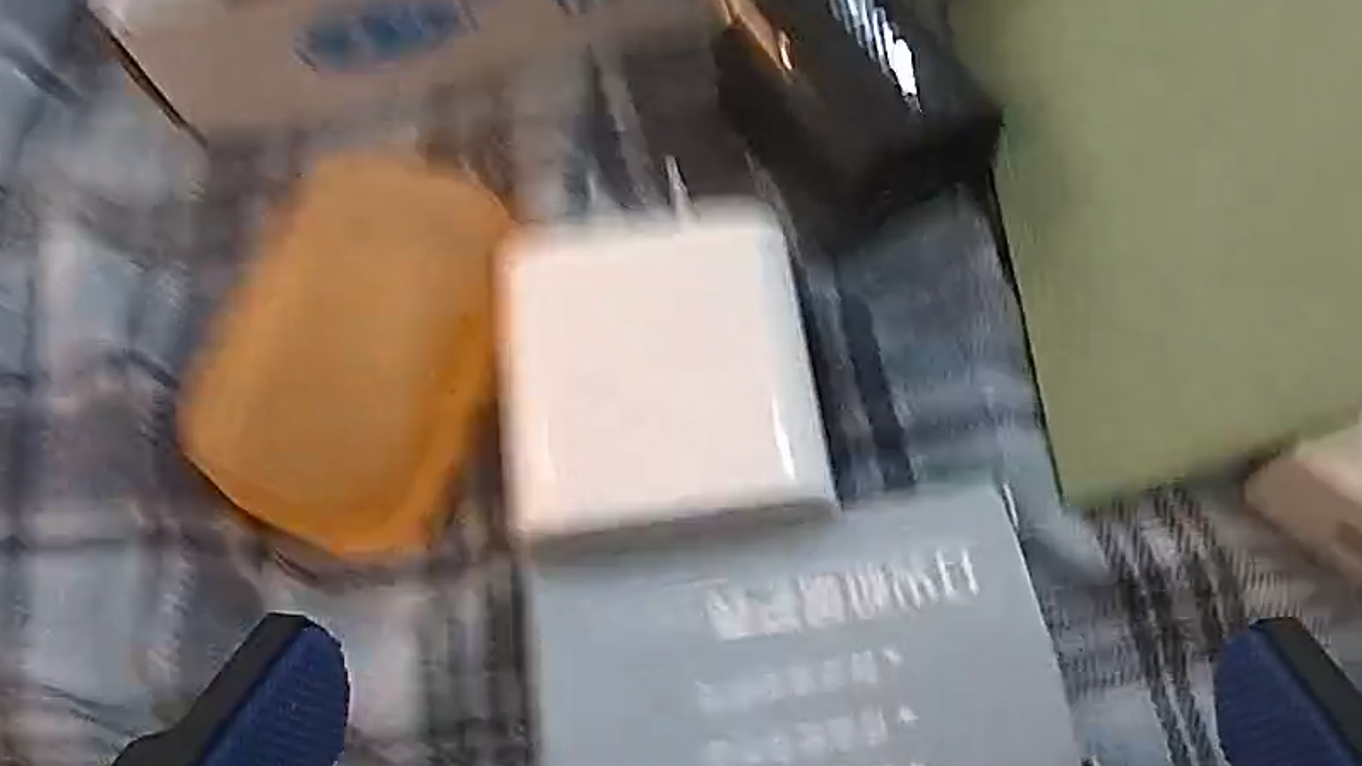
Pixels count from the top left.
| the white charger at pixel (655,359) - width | 4.1 centimeters |
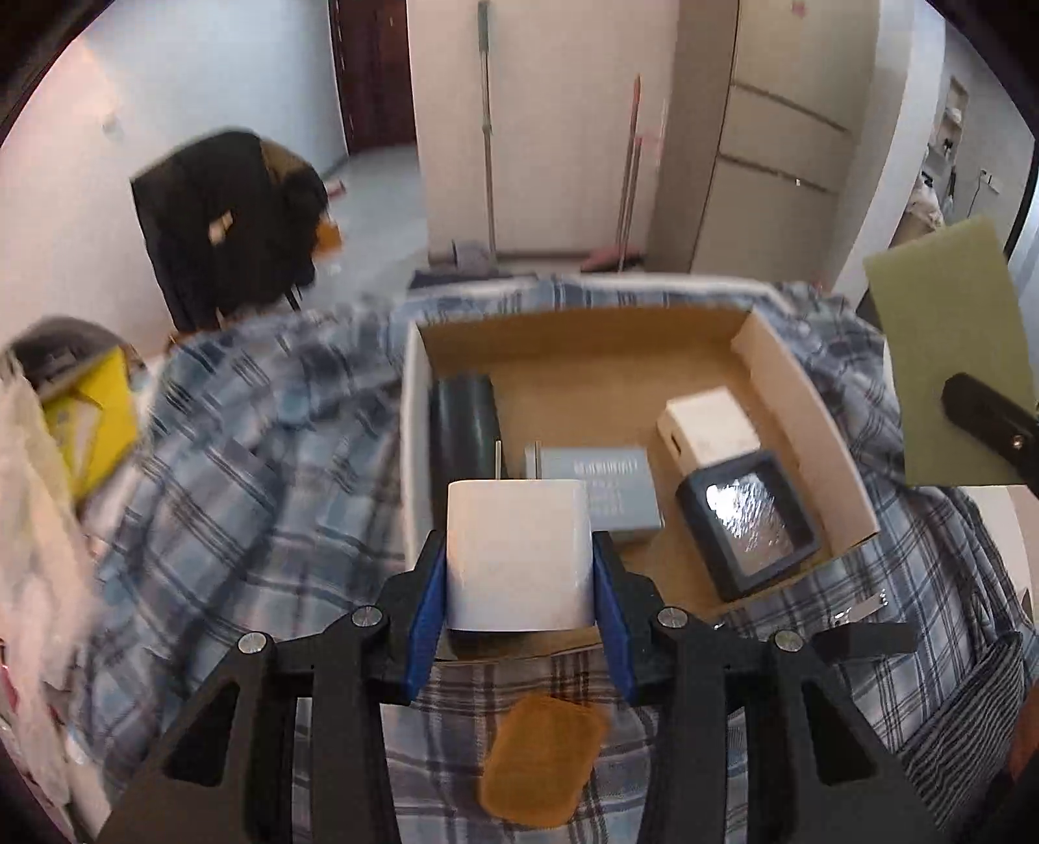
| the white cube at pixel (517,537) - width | 4.0 centimeters |
